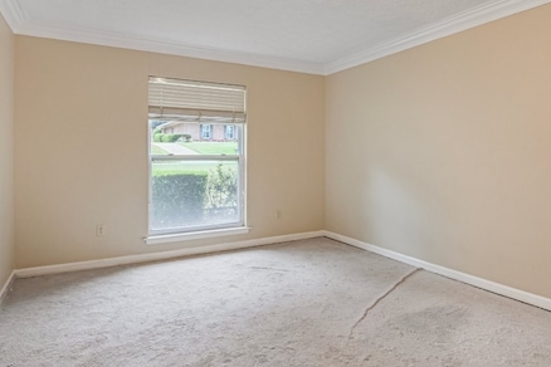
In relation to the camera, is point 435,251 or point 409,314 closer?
point 409,314

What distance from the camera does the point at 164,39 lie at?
3908 millimetres

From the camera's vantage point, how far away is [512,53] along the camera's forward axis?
289 cm

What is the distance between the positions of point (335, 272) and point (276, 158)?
1.73 m

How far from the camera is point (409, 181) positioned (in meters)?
3.87

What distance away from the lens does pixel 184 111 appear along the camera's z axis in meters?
4.25

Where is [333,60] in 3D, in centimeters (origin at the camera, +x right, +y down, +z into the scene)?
(76, -160, 476)

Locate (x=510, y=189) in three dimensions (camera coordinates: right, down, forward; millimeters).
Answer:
(1889, 40, 2988)

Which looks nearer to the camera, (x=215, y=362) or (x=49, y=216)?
(x=215, y=362)

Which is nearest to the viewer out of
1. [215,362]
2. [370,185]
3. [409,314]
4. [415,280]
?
[215,362]

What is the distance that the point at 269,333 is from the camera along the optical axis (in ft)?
8.14

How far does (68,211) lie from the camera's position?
3.78 m

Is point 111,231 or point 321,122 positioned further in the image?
point 321,122

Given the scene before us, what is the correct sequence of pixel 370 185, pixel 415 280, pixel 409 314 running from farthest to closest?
pixel 370 185
pixel 415 280
pixel 409 314

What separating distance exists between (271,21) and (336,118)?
1884mm

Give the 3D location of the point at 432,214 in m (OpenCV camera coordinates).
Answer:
(1.53, 0.29, 3.65)

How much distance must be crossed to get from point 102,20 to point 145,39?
1.88ft

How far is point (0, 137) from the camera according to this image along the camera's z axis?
2.99m

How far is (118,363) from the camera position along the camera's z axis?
217 cm

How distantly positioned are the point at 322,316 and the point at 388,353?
0.60m

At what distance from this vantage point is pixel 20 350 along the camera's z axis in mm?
2312

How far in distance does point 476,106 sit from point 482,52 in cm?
46

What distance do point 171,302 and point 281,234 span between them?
213 cm
